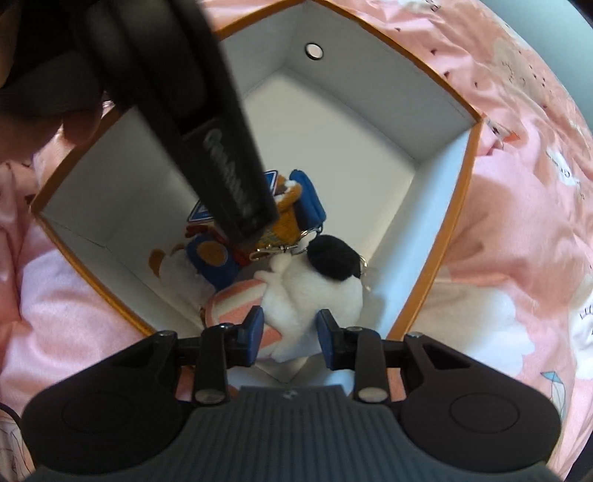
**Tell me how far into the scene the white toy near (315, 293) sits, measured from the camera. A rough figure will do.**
16 cm

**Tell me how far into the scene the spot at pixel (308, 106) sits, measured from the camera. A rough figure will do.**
29 cm

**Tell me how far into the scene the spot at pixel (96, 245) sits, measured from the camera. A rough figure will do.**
19 cm

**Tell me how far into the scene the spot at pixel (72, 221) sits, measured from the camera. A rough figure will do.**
15 cm

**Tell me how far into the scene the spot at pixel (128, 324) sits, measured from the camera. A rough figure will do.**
15 cm

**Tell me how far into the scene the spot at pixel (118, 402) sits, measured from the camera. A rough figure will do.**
5 cm

